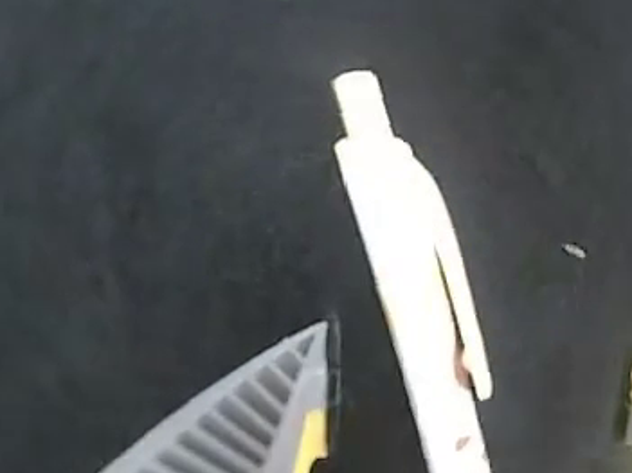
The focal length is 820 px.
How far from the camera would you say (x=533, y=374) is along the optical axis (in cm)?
17.0

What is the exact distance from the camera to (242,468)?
0.336 feet

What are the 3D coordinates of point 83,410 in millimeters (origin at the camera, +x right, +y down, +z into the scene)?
(-39, 29, 144)

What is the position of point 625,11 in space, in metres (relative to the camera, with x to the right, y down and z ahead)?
(0.063, -0.046, 0.161)

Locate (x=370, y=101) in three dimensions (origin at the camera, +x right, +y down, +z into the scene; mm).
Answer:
(10, -24, 144)

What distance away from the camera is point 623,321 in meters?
0.176

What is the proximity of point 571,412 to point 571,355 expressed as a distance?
1.3 centimetres

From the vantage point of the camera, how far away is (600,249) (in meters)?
0.170

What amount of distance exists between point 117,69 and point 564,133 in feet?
0.286

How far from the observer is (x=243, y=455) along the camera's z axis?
0.105m

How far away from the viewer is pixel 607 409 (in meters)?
0.177

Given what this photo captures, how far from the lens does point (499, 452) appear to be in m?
0.171

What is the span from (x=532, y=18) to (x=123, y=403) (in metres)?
0.103

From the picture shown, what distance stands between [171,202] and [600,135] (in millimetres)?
88

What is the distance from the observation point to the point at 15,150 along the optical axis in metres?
0.131

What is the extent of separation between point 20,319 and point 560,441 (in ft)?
0.364

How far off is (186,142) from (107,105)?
0.046ft

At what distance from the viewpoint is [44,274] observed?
13.7 centimetres
